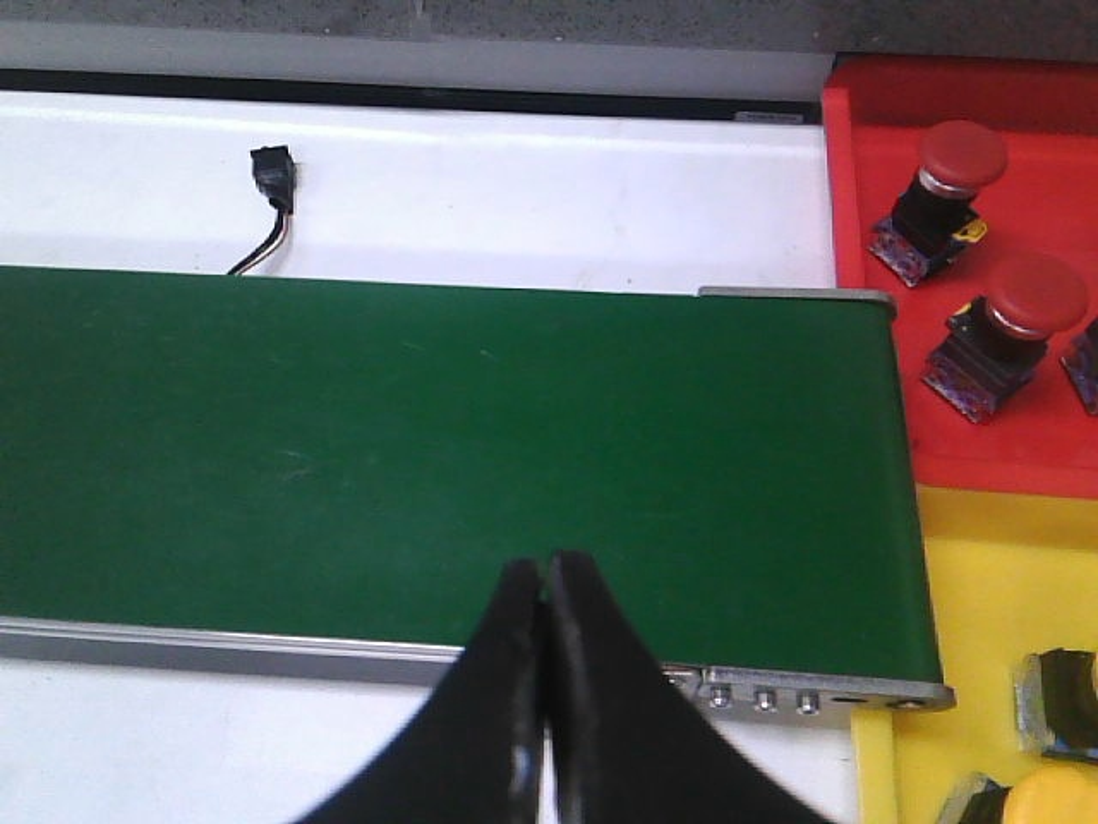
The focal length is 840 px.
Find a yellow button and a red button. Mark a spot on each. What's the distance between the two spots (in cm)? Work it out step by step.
Yellow button: at (1057, 793), depth ≈ 24.7 cm
Red button: at (963, 153), depth ≈ 36.3 cm
Offset in the image plane ≈ 22.0 cm
Depth offset = 36.3 − 24.7 = 11.6 cm
Straight-line distance = √(offset in the image plane² + depth offset²) = √(22.0² + 11.6²) = 24.9 cm
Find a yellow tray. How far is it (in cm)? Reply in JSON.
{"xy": [1013, 558], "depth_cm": 35.3}
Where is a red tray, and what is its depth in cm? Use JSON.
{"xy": [1038, 447], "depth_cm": 37.6}
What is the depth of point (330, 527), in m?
0.303
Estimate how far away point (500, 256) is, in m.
0.444
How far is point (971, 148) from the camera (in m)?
0.365
